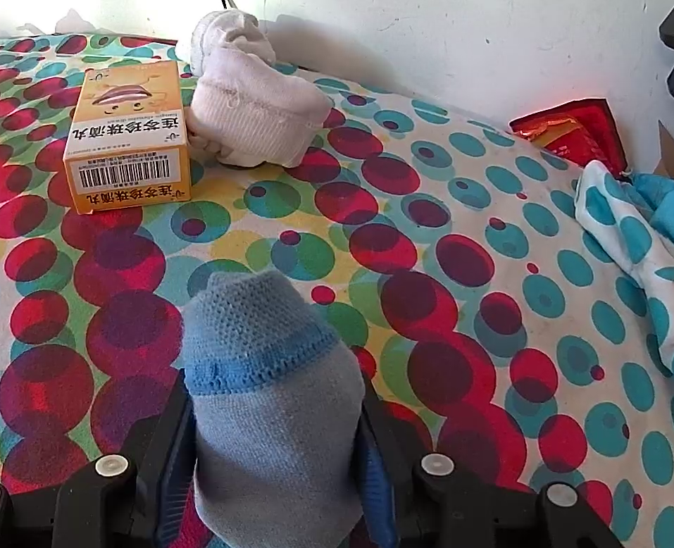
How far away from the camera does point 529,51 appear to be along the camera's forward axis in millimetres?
287

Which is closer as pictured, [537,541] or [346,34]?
[537,541]

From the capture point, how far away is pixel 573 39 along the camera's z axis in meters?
0.270

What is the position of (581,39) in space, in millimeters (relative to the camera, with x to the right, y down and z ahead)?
(202, -181, 268)

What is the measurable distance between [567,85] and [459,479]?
341 mm

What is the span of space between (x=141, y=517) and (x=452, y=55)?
1.132 ft

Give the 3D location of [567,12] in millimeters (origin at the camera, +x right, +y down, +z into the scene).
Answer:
(186, -196, 255)

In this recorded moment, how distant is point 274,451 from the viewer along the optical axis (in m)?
0.087

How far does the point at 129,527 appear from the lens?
2.37 inches

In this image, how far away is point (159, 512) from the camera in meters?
0.066

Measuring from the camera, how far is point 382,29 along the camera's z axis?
0.290 metres

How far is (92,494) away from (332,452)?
0.052m

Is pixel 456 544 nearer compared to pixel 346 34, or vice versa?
pixel 456 544

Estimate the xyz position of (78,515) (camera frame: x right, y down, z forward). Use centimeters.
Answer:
(-4.2, 4.2, 5.6)

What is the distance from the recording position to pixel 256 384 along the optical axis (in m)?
0.084

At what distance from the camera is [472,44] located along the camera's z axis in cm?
29.2

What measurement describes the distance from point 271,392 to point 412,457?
3.5cm

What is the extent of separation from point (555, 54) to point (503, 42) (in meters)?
0.046

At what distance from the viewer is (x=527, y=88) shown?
0.309m

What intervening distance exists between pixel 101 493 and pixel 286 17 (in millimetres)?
320
